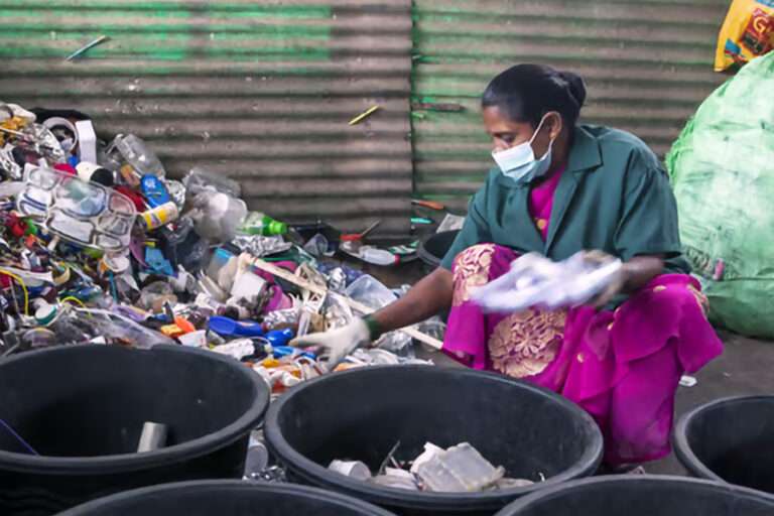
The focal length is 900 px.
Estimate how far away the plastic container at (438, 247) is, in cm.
432.8
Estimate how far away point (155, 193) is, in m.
4.363
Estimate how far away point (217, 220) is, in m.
4.531
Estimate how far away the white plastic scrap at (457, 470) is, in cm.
177.5
